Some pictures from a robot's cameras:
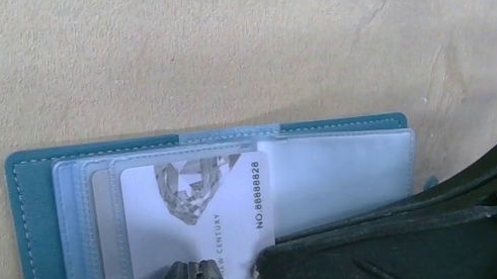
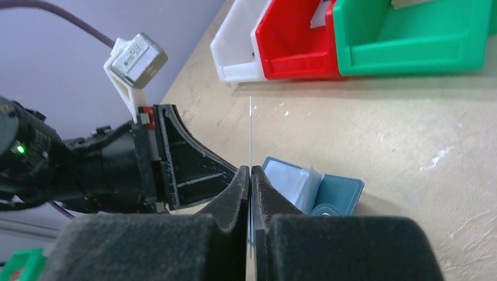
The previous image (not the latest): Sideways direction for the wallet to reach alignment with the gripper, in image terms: right.
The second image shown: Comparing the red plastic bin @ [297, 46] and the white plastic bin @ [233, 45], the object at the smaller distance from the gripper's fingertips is the red plastic bin.
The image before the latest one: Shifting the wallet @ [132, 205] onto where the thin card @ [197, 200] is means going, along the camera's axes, 2.2 centimetres right, 0.2 centimetres up and 0.5 centimetres forward.
